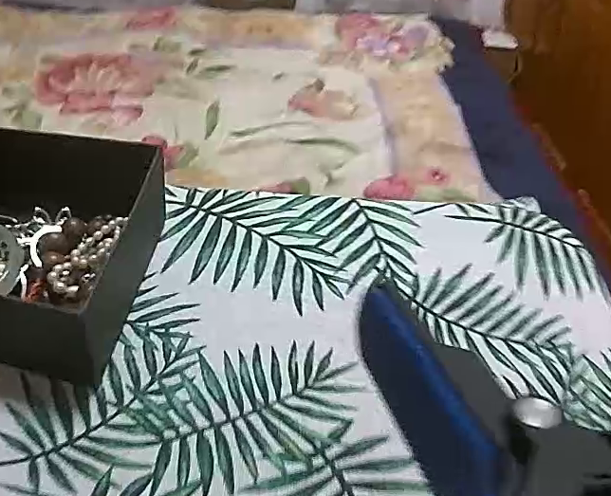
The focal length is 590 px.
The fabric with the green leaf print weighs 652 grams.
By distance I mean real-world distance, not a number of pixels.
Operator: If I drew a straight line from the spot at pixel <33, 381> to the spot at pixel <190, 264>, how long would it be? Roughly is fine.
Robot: 112 mm
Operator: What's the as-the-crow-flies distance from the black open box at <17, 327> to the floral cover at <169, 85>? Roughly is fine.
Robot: 938 mm
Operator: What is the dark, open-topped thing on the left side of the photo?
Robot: It is a black box with jewellery inside.
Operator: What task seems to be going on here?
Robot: A gripper seems to be picking up or putting away jewellery at an open box.
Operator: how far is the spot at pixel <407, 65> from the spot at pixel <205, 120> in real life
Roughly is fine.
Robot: 510 mm
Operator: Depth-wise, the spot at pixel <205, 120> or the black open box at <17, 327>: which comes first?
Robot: the black open box at <17, 327>
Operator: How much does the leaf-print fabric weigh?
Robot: 652 grams
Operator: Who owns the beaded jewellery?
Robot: The photo can't tell.
